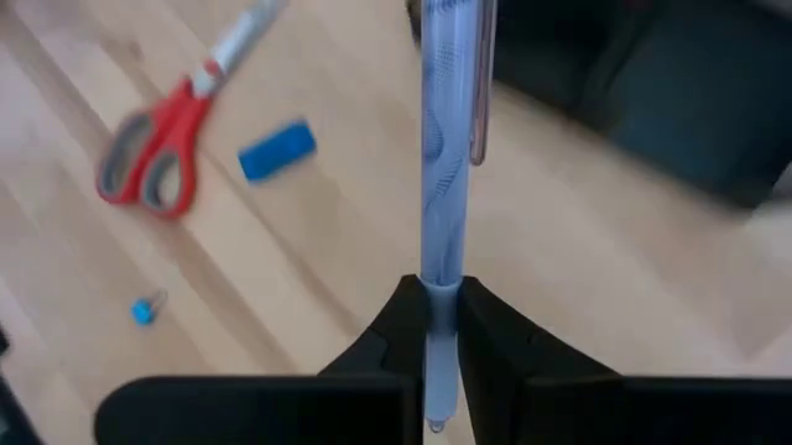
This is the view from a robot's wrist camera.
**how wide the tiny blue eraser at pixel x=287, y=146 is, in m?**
About 0.02 m

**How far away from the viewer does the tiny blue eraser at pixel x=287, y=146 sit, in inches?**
About 10 in

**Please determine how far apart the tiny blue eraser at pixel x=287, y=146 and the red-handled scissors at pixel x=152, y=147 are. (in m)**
About 0.09 m

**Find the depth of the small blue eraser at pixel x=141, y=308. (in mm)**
About 266 mm

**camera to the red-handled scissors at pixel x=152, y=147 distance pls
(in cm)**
About 27 cm

